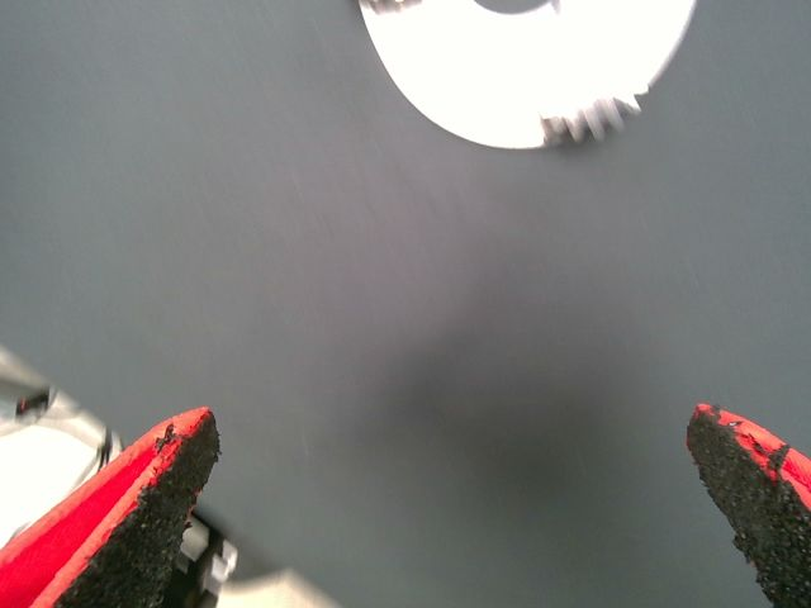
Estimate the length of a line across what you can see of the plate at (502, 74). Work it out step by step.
Actual span ≈ 11.4 cm
Endpoints: (389, 74), (660, 74)
Apparent span = 660 − 389 = 271 px
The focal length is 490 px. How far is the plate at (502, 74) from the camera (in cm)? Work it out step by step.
Depth = focal length × actual span / apparent span = 490 × 11.4 / 271 = 20.6 cm
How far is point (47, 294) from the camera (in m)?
0.263
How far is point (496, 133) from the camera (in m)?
0.212
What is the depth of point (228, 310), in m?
0.259
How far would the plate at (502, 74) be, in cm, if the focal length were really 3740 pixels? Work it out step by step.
Depth = focal length × actual span / apparent span = 3740 × 11.4 / 271 = 157.3 cm
